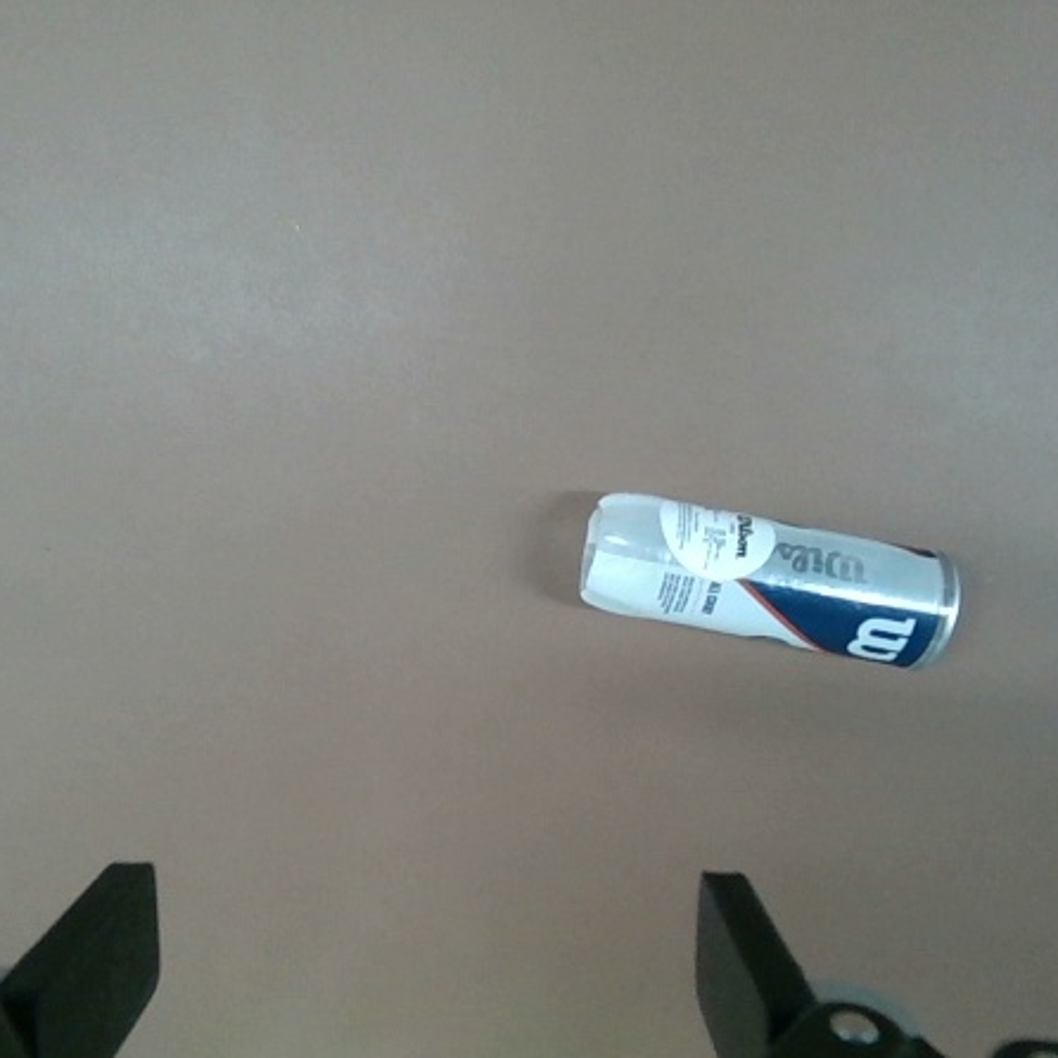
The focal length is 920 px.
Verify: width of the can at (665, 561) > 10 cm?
no

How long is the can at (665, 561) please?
approx. 221 mm

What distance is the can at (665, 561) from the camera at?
approx. 536 mm

